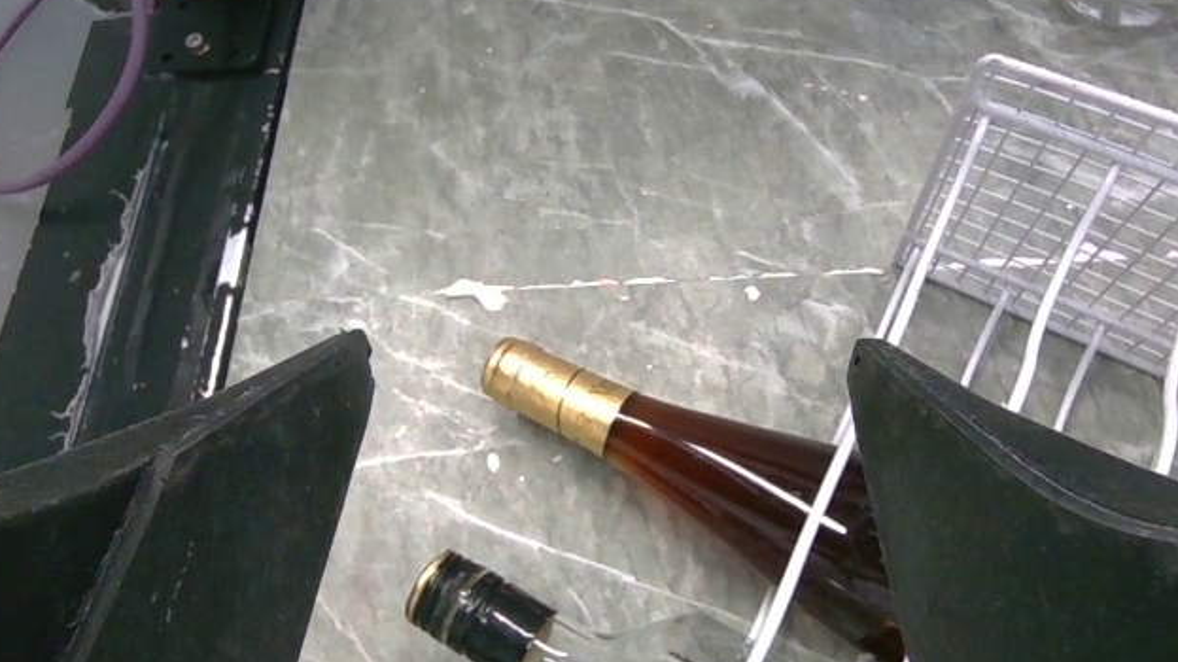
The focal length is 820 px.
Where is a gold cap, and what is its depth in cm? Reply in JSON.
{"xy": [570, 400], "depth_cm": 33.1}
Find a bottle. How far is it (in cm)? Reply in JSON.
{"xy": [736, 471], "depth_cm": 30.5}
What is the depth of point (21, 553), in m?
0.068
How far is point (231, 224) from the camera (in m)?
0.431
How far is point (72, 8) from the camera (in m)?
0.504
